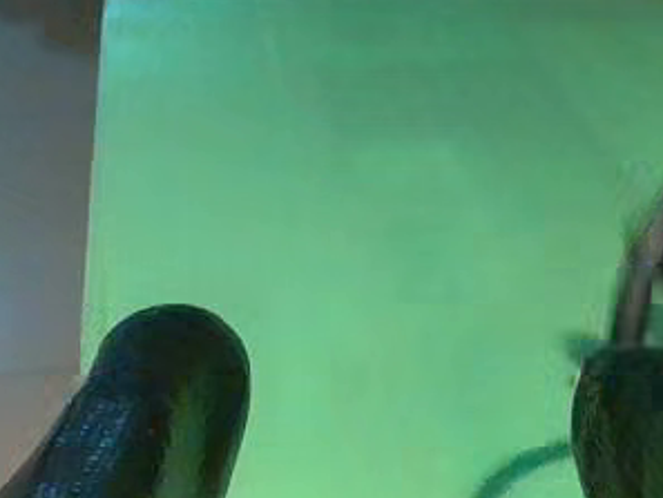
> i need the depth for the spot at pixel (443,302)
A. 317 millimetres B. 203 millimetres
A
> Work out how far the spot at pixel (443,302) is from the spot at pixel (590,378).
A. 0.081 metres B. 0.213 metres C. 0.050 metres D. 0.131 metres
B
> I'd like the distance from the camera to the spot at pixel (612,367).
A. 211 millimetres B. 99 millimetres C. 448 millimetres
B
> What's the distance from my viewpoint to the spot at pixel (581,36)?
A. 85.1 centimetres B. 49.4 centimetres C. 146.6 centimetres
B
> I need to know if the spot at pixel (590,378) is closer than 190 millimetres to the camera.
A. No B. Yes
B
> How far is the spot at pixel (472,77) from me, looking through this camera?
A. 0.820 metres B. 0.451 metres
B
